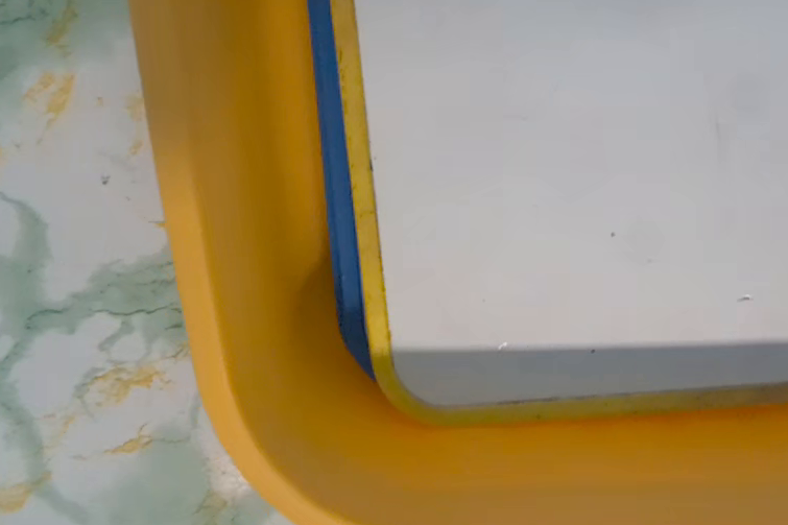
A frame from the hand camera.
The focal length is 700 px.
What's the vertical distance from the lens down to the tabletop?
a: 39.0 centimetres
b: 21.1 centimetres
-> b
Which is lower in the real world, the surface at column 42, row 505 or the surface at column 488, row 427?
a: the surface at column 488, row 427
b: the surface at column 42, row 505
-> b
